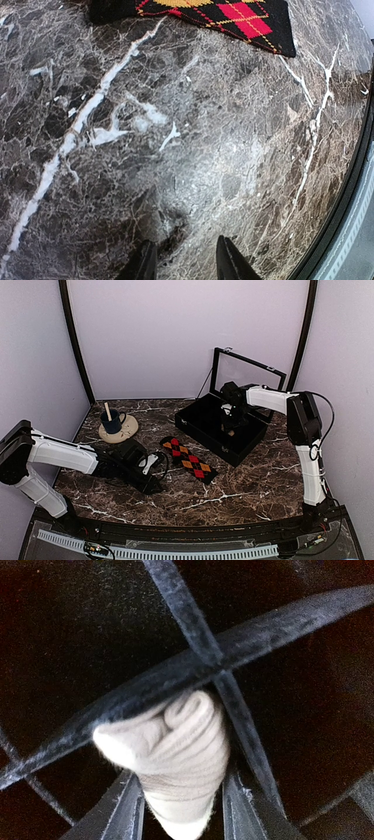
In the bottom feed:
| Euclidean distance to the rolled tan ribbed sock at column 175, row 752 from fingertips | 2.0in |
